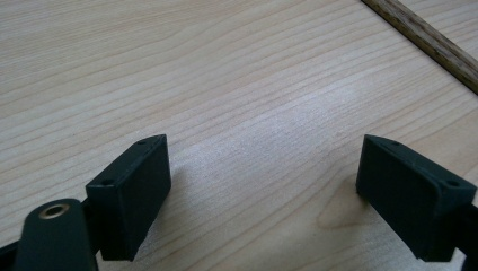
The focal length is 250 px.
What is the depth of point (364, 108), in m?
0.121
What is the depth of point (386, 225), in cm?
9.6
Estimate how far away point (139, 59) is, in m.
0.136
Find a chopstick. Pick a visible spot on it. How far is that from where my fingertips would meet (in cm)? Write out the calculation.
Where the fingertips would meet: at (260, 151), depth ≈ 11.4 cm
Chopstick: at (419, 45), depth ≈ 14.0 cm
Forward = object depth - fingertip depth = 14.0 - 11.4 = 2.6 cm
Right of the fingertips ≈ 9.4 cm
Down from the fingertips ≈ -5.9 cm
Distance = √(forward² + right² + down²) = √(2.6² + 9.4² + (-5.9)²) = 11.4 cm
